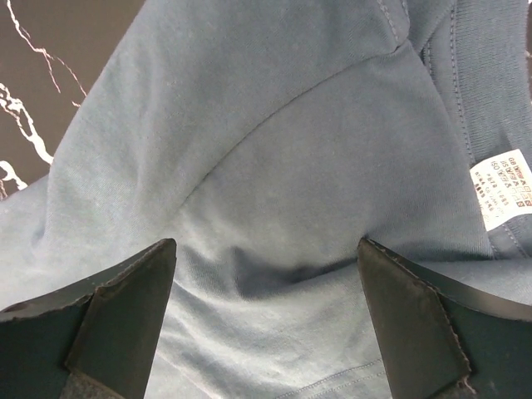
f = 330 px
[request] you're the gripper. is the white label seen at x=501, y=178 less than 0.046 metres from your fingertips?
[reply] no
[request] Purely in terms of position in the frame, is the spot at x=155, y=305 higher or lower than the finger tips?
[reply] lower
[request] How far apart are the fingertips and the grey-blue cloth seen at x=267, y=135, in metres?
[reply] 0.050
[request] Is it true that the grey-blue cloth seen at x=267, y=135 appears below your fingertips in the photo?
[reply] no
